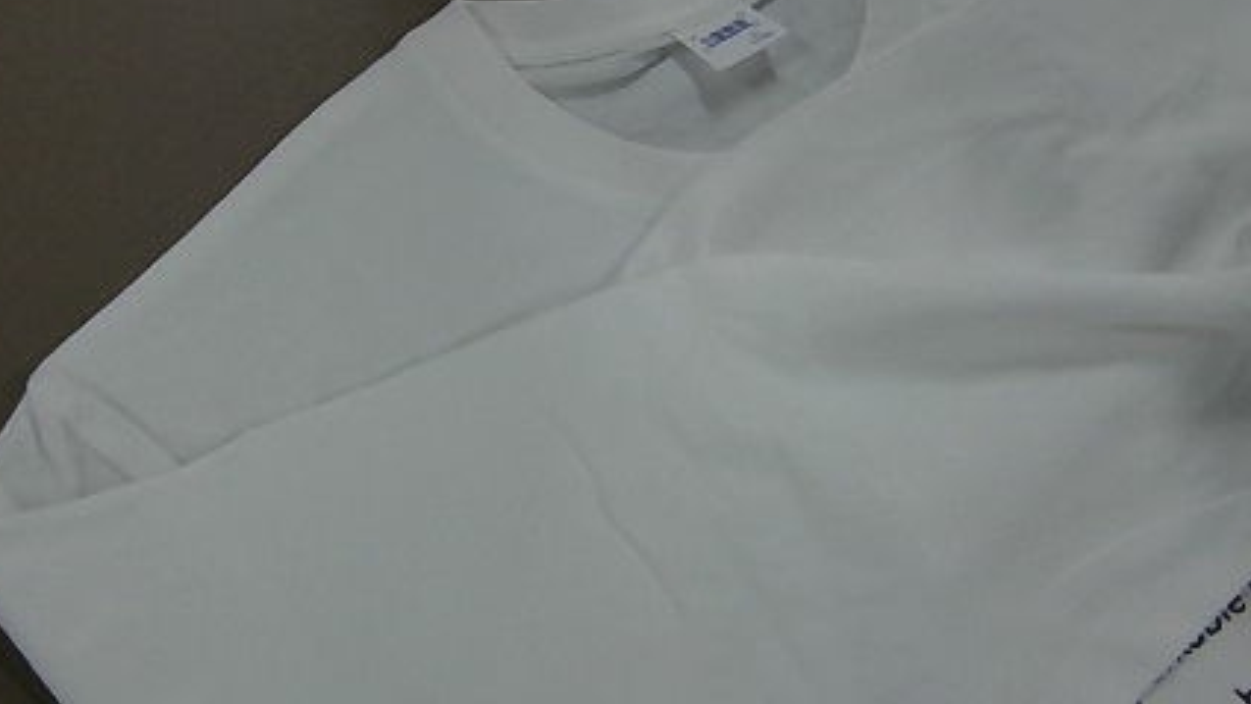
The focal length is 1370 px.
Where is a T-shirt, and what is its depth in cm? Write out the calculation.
Position in the image: (622, 519)
Edges: (492, 3), (1131, 699)
Span in the image = sqrt((1131 - 492)^2 + (699 - 3)^2) = 945 px
Physical span: about 28.6 cm
Distance from the camera = focal length * physical span / span in the image = 1370 * 28.6 / 945 = 41.5 cm
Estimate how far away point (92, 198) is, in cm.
41.6
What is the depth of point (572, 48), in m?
0.46
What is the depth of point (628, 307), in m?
0.41
